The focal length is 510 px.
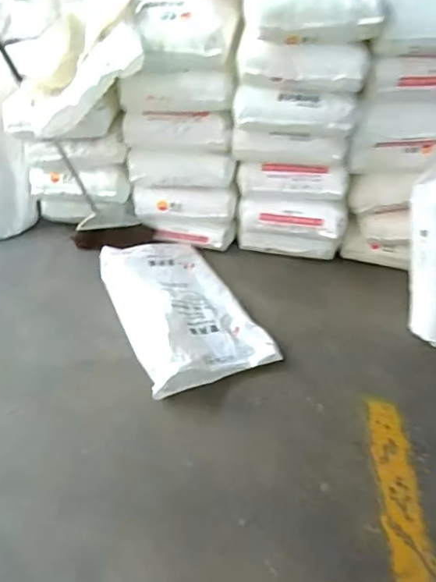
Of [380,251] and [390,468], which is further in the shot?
[380,251]

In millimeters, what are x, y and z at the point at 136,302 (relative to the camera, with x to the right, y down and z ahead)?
(-272, 37, 1709)

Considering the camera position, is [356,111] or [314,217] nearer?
[356,111]

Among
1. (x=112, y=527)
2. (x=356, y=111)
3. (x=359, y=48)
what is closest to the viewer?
(x=112, y=527)

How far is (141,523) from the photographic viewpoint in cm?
134.4

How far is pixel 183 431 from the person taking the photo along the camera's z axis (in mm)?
1513

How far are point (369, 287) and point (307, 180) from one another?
1.665 feet

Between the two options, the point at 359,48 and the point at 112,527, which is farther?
the point at 359,48

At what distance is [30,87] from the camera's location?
1695 mm

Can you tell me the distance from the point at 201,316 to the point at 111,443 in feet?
1.618

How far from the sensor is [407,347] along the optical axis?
1.799m

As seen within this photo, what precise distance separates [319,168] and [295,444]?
91.7 centimetres

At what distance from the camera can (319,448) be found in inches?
58.46

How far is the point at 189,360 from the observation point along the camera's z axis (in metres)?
1.522

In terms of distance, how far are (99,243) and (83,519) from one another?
0.968m

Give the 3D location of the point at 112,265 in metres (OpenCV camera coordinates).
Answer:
(-0.371, -0.090, 1.787)

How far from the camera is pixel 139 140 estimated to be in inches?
69.89

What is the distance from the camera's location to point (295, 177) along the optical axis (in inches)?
70.88

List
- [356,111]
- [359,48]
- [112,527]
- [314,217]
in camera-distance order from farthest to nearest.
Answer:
[314,217]
[356,111]
[359,48]
[112,527]

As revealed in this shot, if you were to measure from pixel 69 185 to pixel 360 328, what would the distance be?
1204 mm

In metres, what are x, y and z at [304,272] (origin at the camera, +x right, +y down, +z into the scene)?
(0.346, -0.074, 2.060)

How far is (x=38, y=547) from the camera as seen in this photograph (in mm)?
1291

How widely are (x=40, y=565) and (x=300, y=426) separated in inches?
30.68
